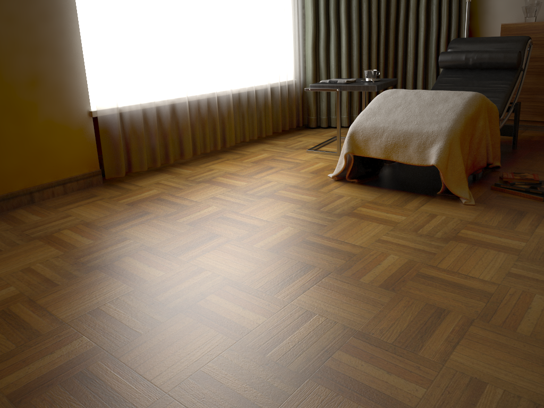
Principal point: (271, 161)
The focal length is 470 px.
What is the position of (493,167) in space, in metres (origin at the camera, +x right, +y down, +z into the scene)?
(1.40, 0.03, 2.96)

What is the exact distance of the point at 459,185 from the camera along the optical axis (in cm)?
243

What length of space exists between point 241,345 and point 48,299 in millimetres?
765

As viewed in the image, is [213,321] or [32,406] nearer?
[32,406]

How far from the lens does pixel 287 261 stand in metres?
1.87

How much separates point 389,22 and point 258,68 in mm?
1388

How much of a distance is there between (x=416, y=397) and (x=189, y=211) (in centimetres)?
158

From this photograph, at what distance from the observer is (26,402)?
1.19m

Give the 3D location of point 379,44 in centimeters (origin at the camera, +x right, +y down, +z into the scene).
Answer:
(100, -110, 440)

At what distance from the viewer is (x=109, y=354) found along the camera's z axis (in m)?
1.36

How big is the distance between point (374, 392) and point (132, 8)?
104 inches

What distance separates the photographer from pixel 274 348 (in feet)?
4.43

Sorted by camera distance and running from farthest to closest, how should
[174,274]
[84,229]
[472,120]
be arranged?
1. [472,120]
2. [84,229]
3. [174,274]

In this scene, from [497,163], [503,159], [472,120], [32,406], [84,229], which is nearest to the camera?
[32,406]

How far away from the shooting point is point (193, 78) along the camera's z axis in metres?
3.39

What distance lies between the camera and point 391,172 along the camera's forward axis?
2.99 meters

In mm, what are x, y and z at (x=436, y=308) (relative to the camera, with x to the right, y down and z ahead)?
(529, 472, 1510)

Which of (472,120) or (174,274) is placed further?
(472,120)

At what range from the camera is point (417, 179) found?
9.31ft

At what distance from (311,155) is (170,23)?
54.0 inches

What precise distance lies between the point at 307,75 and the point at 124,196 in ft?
7.52

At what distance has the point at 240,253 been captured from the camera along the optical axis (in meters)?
1.96

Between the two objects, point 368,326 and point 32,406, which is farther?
point 368,326
